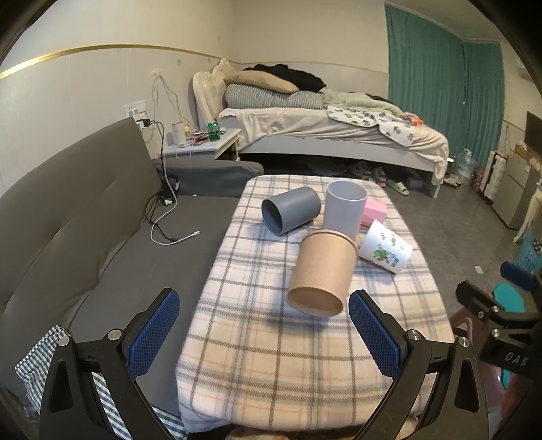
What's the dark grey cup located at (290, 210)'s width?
I'd put it at 0.072 m.
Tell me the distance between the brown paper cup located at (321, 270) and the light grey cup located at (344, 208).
Close to 0.127 m.
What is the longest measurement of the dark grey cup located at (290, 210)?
Roughly 0.118 m at its longest.
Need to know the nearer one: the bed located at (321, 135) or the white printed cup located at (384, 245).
The white printed cup sits closer.
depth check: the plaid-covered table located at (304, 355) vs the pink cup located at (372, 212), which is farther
I think the pink cup.
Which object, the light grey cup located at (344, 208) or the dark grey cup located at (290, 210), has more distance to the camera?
The dark grey cup lies farther out.
